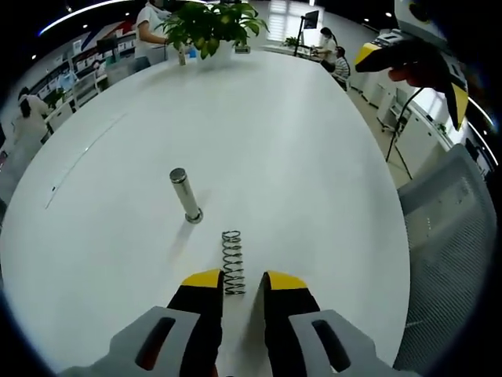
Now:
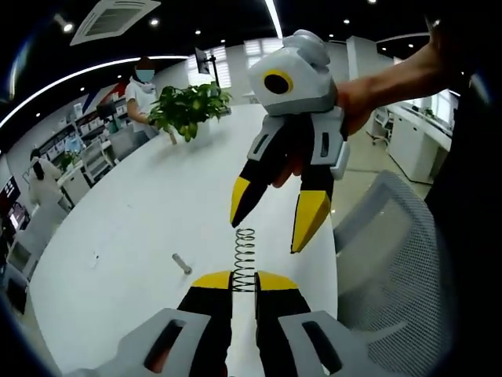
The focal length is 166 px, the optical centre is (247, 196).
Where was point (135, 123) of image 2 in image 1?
[139, 49]
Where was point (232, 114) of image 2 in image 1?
[250, 54]
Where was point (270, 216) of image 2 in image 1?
[326, 151]
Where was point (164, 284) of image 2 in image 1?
[141, 242]
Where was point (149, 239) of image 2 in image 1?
[127, 158]
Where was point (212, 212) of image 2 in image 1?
[238, 128]
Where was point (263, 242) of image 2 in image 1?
[325, 183]
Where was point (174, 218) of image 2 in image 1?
[174, 130]
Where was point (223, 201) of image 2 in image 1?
[255, 118]
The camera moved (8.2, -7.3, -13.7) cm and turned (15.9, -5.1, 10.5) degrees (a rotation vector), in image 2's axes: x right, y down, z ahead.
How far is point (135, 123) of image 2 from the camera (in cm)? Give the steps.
In image 1: (139, 49)
Lens distortion: too large to triangulate
Depth ≈ 116.0 cm
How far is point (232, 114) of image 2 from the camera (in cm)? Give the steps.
In image 1: (250, 54)
Lens distortion: too large to triangulate
Depth ≈ 130.2 cm
